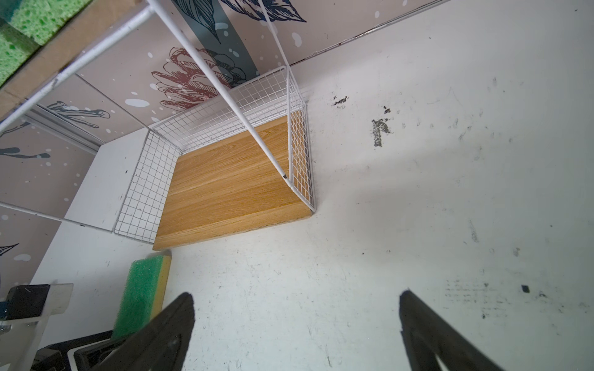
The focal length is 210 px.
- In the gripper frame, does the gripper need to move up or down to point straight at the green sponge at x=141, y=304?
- down
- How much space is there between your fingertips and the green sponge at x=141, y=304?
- approx. 343mm
